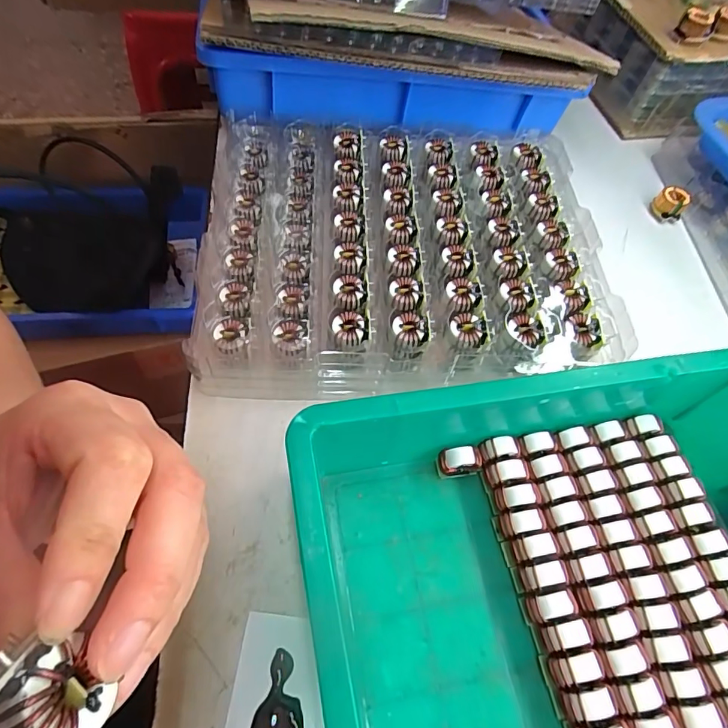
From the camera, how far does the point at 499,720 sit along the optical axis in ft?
0.80

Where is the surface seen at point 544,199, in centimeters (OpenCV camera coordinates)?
(15.4, -14.1, 39.1)

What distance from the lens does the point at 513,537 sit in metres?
0.27

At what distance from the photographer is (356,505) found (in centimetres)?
29.3

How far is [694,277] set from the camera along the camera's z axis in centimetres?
43.8

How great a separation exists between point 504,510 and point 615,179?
450 mm

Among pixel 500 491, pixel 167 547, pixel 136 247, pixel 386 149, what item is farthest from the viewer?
pixel 136 247

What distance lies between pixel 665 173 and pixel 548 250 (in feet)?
0.90

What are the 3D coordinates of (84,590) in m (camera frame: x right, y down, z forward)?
(-0.065, 0.053, 0.107)

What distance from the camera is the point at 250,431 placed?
1.029ft

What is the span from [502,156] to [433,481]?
0.995 feet

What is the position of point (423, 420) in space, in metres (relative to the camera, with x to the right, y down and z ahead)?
(0.033, 0.032, 0.254)

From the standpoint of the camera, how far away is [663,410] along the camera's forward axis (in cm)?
31.8

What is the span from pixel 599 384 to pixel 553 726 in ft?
0.61

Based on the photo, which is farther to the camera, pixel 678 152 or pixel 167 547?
pixel 678 152

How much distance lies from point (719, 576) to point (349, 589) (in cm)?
21.4

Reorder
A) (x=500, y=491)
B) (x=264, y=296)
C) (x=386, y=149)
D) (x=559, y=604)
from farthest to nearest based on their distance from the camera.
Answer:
(x=386, y=149), (x=264, y=296), (x=500, y=491), (x=559, y=604)

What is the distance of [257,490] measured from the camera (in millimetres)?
292

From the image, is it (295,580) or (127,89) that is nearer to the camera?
(295,580)

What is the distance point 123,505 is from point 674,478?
31.3 centimetres

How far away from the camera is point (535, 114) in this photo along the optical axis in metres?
0.47

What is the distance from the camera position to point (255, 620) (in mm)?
259
